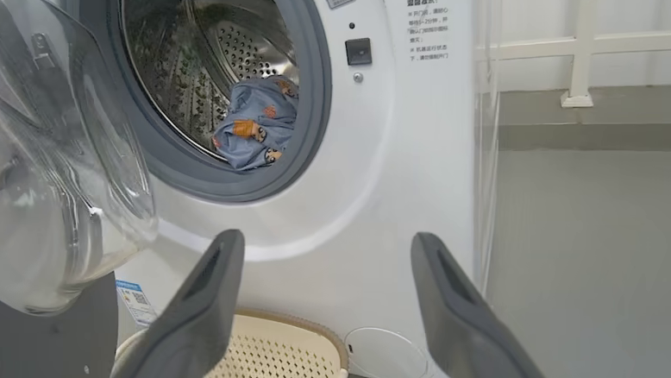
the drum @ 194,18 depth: 27.4 in.
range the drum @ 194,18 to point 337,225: 19.0 in.
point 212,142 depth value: 23.0 in.
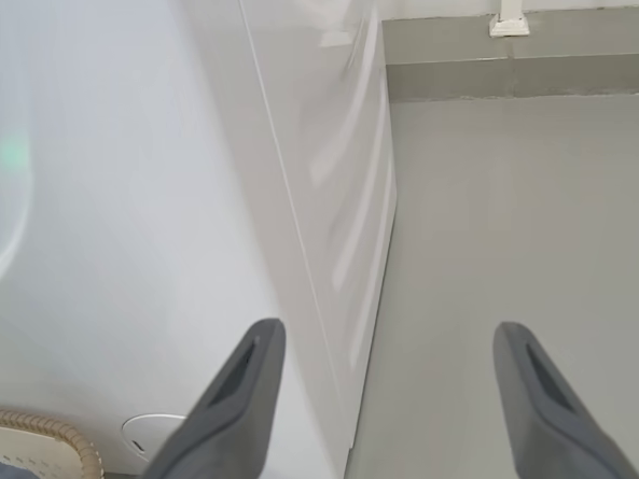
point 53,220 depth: 10.1 in.
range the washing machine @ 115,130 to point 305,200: 4.5 in.
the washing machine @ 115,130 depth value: 8.5 in.
